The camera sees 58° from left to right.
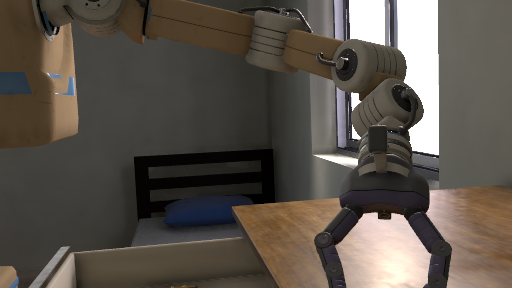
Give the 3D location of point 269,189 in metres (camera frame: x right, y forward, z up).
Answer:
(0.098, 3.339, -0.330)

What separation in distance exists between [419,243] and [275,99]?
2.684 m

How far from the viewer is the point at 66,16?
72.5 centimetres

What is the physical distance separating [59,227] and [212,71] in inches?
61.40

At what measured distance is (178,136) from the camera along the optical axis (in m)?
3.366

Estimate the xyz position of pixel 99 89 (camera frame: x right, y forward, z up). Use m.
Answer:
(-1.103, 3.244, 0.384)

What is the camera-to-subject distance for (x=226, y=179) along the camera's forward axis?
10.758 ft

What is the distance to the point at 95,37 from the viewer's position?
321.3 cm

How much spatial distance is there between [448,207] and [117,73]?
282.9cm

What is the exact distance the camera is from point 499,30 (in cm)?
101.7

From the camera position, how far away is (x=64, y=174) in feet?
10.650

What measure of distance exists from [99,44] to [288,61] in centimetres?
283.3

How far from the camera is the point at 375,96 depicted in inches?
21.64

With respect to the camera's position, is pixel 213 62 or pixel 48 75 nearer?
pixel 48 75

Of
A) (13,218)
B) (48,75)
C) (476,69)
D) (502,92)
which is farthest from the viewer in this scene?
(13,218)

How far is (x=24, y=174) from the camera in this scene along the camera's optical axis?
3.200 metres

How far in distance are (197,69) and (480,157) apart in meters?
2.513

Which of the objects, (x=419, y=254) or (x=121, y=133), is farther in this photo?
(x=121, y=133)

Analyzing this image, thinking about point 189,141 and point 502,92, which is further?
point 189,141

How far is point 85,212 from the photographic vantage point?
3.291 m

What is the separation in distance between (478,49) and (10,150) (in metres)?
3.054

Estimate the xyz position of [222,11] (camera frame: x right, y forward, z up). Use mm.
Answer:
(-52, 710, 204)

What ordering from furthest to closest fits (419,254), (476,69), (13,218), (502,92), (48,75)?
1. (13,218)
2. (476,69)
3. (502,92)
4. (48,75)
5. (419,254)
